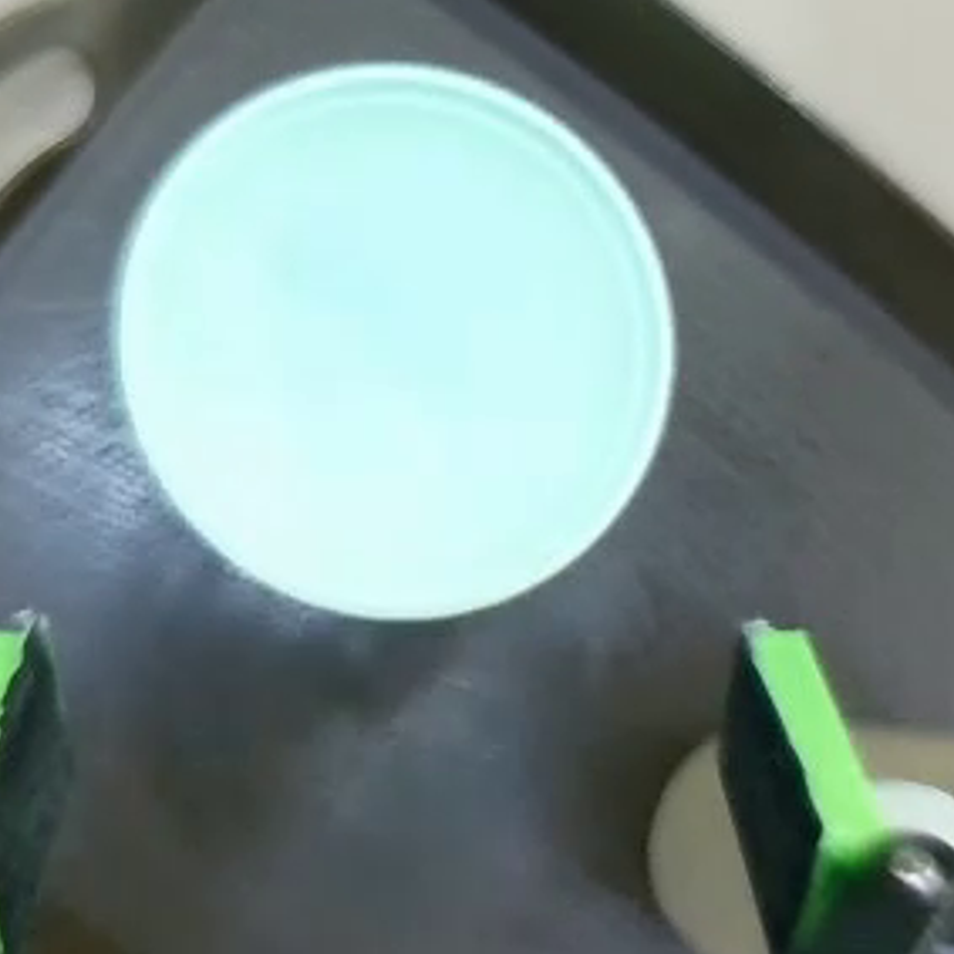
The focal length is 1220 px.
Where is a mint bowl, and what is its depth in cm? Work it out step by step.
Location: (389, 345)
Edge pixels: (112, 342), (672, 342)
Size in pixels = 672 - 112 = 560 px
True size ≈ 11.4 cm
Distance = focal length × true size / size in pixels = 1220 × 11.4 / 560 = 24.8 cm
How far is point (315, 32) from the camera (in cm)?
30.7
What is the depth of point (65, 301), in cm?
28.6
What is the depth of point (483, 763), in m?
0.285
